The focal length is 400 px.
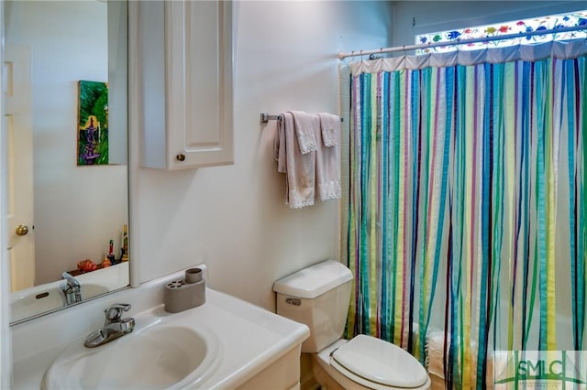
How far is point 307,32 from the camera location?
201 centimetres

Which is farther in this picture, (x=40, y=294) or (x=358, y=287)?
(x=358, y=287)

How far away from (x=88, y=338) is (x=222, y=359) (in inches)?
16.1

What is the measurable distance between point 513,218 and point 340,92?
1.11 meters

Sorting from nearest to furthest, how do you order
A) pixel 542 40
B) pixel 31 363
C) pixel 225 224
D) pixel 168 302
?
pixel 31 363, pixel 168 302, pixel 225 224, pixel 542 40

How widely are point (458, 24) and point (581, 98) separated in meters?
1.13

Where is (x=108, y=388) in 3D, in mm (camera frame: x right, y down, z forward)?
(-498, 522, 1081)

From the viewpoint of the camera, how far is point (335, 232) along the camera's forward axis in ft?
7.65

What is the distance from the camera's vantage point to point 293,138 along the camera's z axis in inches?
70.7

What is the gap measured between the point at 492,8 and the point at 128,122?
2.21m

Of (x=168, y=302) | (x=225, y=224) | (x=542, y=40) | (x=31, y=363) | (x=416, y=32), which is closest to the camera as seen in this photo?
(x=31, y=363)

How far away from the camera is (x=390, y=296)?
2.19 metres

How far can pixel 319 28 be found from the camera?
209 centimetres

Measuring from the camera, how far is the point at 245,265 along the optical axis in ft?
5.71

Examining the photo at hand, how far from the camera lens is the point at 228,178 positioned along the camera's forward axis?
163 centimetres

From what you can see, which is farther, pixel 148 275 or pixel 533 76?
pixel 533 76

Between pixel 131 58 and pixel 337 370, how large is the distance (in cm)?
151

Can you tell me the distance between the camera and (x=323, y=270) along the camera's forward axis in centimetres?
206

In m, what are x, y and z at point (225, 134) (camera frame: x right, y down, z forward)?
(-0.23, -0.21, 1.35)

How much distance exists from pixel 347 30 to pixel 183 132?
146cm

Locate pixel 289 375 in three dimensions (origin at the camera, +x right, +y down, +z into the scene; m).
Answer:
(-0.01, 0.53, 1.18)

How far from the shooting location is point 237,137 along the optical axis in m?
1.65

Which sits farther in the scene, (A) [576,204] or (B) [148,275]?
(A) [576,204]
